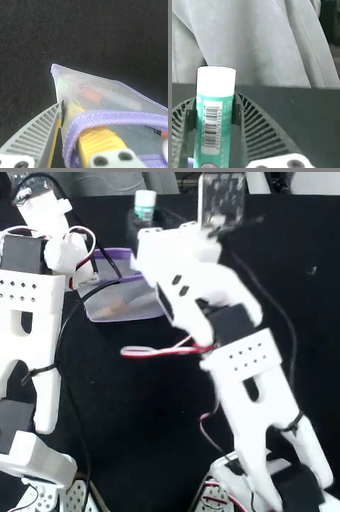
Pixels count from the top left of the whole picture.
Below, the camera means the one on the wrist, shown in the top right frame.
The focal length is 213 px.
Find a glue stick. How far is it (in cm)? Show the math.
Position in the image: (215, 79)
Edges: (196, 122), (231, 125)
Size in pixels = sqrt((231 - 196)**2 + (125 - 122)**2) = 35 px
Physical size ~ 2.1 cm
Distance from the camera = focal length * physical size / size in pixels = 213 * 2.1 / 35 = 12.8 cm
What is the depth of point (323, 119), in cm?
37.1
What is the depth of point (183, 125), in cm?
10.5
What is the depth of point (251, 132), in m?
0.098
